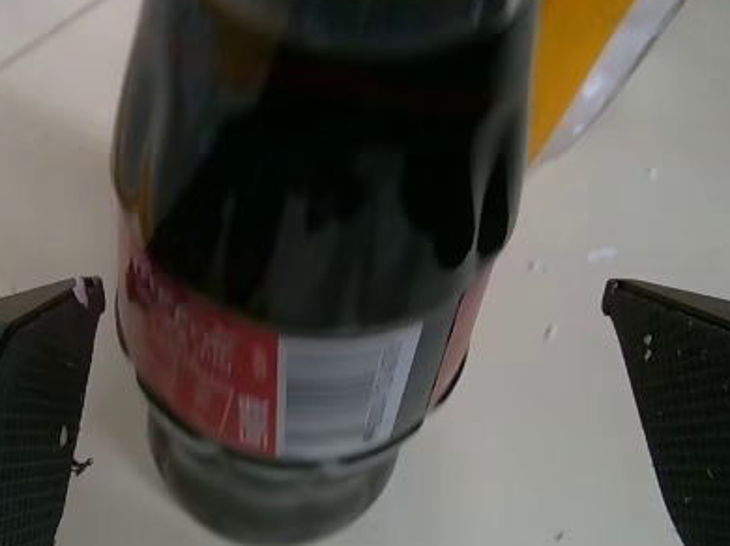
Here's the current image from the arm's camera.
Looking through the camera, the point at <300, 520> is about 166 mm away.
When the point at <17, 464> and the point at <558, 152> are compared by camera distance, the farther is the point at <558, 152>.
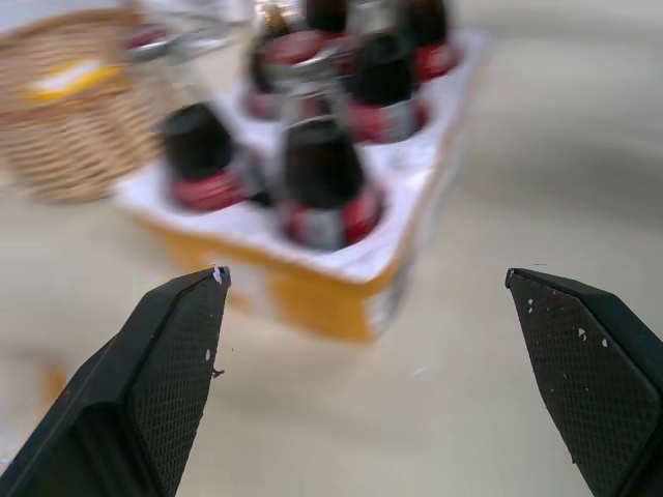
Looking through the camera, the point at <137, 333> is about 66 mm away.
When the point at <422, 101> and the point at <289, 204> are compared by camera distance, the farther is the point at <422, 101>.
